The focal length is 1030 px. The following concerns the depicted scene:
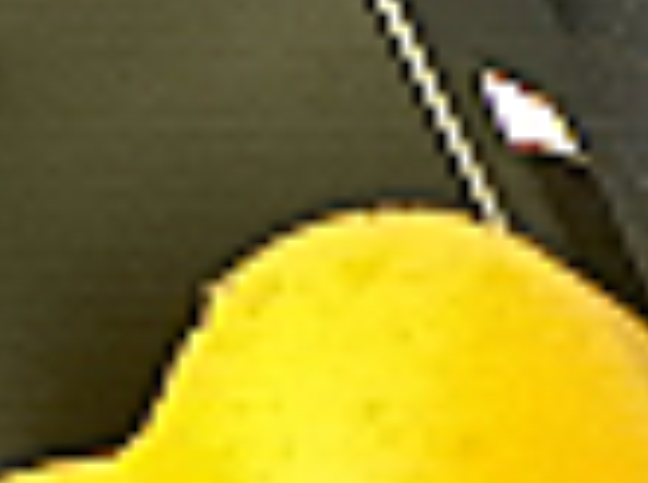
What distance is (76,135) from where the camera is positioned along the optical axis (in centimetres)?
23.3

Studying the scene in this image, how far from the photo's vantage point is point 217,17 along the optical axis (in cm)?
21.9

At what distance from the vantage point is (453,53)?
8.82 inches

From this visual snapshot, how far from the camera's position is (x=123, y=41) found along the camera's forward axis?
0.742ft

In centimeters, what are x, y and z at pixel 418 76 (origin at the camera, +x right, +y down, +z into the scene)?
(1.9, -3.4, 21.1)

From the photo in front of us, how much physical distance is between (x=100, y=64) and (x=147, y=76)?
12mm

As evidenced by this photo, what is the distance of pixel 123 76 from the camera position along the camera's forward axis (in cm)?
22.7

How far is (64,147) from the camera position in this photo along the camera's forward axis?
0.23m

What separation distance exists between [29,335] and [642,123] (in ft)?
1.06

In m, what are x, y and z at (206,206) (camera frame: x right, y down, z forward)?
(-0.026, -0.008, 0.226)

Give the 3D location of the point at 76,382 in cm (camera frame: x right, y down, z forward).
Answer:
(-5.8, 3.3, 24.2)

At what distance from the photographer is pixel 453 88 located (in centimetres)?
21.7

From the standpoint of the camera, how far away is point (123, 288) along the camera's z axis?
235 millimetres

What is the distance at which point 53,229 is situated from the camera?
0.24 meters
